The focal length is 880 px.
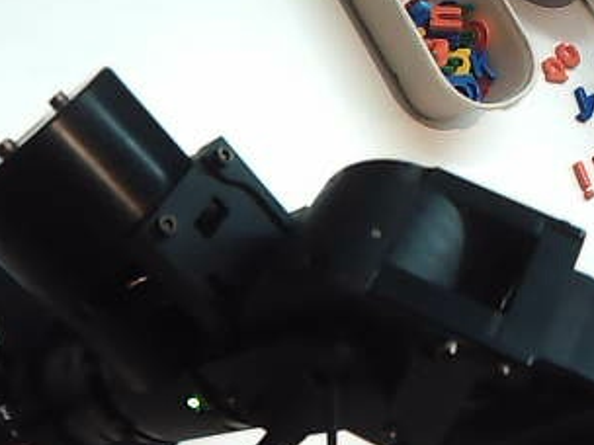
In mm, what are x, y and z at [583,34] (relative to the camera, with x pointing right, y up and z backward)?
(255, 167, -811)

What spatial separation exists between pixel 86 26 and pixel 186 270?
336 mm

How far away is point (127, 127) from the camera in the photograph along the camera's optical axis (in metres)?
0.244

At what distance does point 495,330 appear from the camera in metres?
0.203

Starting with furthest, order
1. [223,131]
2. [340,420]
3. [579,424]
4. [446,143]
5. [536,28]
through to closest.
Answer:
[536,28] > [446,143] > [223,131] > [340,420] > [579,424]

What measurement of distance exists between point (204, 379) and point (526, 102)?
546 mm

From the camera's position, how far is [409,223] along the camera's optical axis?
217mm

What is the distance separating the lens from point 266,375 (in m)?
0.227

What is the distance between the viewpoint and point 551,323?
0.209 m

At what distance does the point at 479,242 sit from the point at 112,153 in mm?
99

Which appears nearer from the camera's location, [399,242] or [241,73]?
[399,242]

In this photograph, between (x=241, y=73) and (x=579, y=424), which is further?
(x=241, y=73)

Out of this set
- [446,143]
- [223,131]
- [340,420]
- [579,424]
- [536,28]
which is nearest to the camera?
[579,424]

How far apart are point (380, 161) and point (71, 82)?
0.316 m

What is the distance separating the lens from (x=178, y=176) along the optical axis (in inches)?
9.80

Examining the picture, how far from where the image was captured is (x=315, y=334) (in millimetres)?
215

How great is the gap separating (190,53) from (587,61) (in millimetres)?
399

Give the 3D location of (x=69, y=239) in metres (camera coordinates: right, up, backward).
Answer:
(-0.061, -0.005, -0.239)

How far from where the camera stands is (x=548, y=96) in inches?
29.41

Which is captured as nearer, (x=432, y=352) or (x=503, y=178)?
(x=432, y=352)

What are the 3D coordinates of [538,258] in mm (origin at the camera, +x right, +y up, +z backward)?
(59, -9, -217)

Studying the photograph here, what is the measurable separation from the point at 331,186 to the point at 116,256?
62 mm

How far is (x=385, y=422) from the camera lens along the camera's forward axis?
218mm
